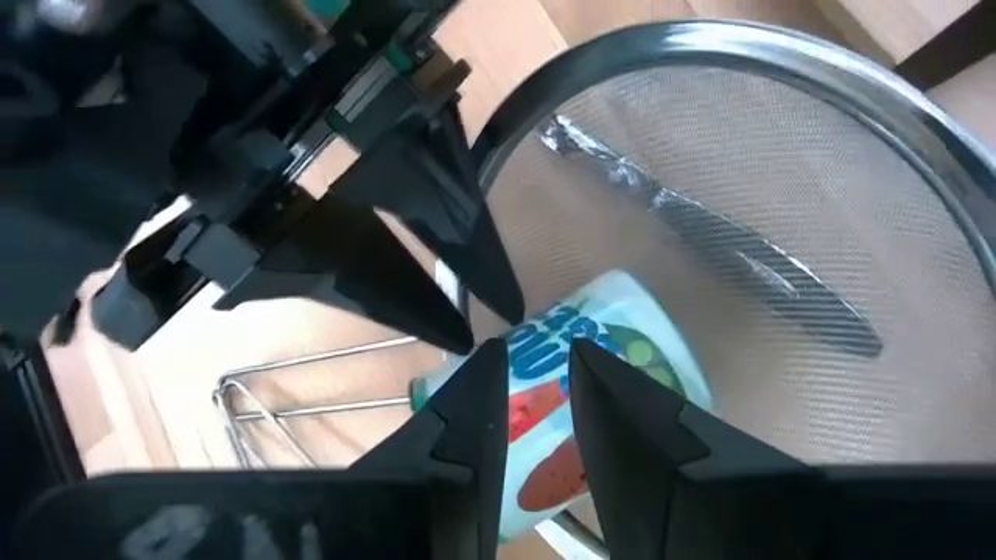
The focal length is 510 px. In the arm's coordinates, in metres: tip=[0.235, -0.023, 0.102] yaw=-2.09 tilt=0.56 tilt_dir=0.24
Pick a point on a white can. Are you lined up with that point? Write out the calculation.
White can: pixel (610, 313)
Where the gripper would land: (623, 334)
Gap right in the image ≈ 0.005 m (measured parallel to the ground, though from here the point appears left of the landing spot)
Gap up in the image ≈ 0.010 m
Image right, in the arm's axes = (cos(yaw), sin(yaw)) = (cos(-2.09), sin(-2.09)) = (-0.496, -0.868)
Image up, in the arm's axes = (-sin(yaw), cos(yaw)) = (0.868, -0.496)
Move = gap right * image right + gap up * image up = 0.005 * (-0.496, -0.868) + 0.010 * (0.868, -0.496) = (0.006, -0.009) m
Target = tip + move = (0.235, -0.023) + (0.006, -0.009) = (0.241, -0.032) m
Distance to move = sqrt(0.006^2 + (-0.009)^2) = 0.011 m
Lined up (within 0.02 m)? 0.011 < 0.02, so yes
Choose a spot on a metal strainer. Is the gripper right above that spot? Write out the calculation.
Metal strainer: pixel (825, 153)
Where the gripper would land: (623, 334)
Gap right in the image ≈ 0.069 m
Gap up in the image ≈ 0.063 m
Image right, in the arm's axes = (cos(yaw), sin(yaw)) = (cos(-2.09), sin(-2.09)) = (-0.496, -0.868)
Image up, in the arm's axes = (-sin(yaw), cos(yaw)) = (0.868, -0.496)
Move = gap right * image right + gap up * image up = 0.069 * (-0.496, -0.868) + 0.063 * (0.868, -0.496) = (0.020, -0.091) m
Target = tip + move = (0.235, -0.023) + (0.020, -0.091) = (0.255, -0.114) m
Distance to move = sqrt(0.020^2 + (-0.091)^2) = 0.093 m
Lined up (within 0.02 m)? 0.093 >= 0.02, so no
